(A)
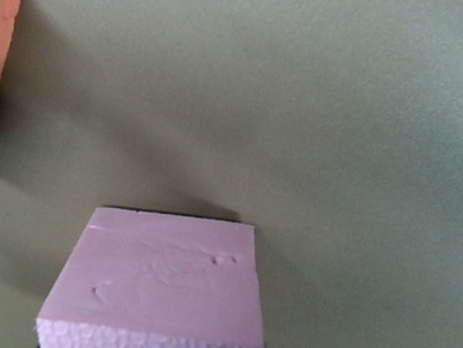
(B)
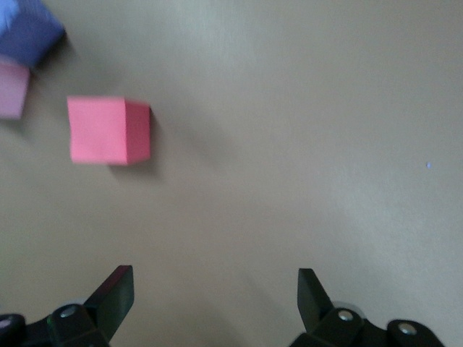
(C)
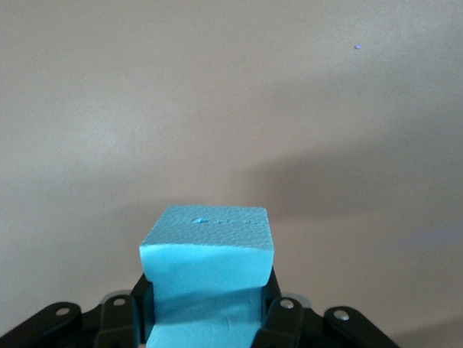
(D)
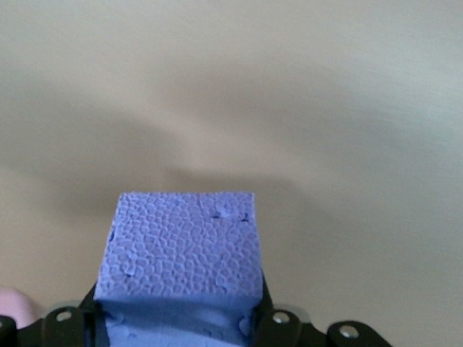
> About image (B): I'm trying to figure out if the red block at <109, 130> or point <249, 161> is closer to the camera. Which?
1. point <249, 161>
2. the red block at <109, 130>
2. the red block at <109, 130>
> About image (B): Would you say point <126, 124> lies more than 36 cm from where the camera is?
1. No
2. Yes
1. No
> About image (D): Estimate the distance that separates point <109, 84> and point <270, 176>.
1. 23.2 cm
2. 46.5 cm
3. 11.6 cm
3. 11.6 cm
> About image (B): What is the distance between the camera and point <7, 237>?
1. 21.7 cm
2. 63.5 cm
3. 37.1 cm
3. 37.1 cm
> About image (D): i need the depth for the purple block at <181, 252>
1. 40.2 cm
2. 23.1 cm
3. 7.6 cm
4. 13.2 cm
4. 13.2 cm
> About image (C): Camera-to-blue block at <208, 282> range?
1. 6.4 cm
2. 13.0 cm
2. 13.0 cm
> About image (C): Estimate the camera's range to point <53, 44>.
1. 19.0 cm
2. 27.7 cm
2. 27.7 cm
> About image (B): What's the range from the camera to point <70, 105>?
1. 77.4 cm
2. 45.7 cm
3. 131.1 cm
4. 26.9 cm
4. 26.9 cm
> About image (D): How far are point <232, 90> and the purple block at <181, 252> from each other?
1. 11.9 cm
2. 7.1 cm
1. 11.9 cm
